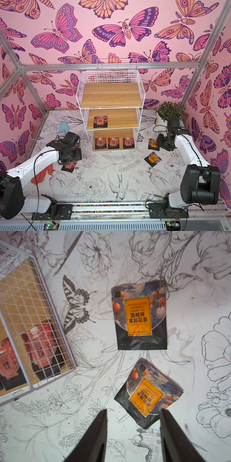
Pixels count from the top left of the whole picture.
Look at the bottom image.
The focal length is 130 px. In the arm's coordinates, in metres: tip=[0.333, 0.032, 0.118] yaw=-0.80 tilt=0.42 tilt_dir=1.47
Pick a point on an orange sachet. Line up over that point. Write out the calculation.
Orange sachet: at (149, 395)
Going straight down, the gripper lands at: (154, 370)
Gap right in the image ≈ -0.005 m
Gap up in the image ≈ -0.037 m
Image right, in the arm's axes = (cos(yaw), sin(yaw)) = (cos(-0.80), sin(-0.80)) = (0.697, -0.717)
Image up, in the arm's axes = (-sin(yaw), cos(yaw)) = (0.717, 0.697)
Move = gap right × image right + gap up × image up = -0.005 × (0.697, -0.717) + (-0.037) × (0.717, 0.697) = (-0.030, -0.022) m
New position = tip + move = (0.333, 0.032) + (-0.030, -0.022) = (0.303, 0.010) m
Length of the move = √((-0.030)² + (-0.022)²) = 0.037 m
Lined up before the move (within 0.02 m)? 0.037 ≥ 0.02, so no
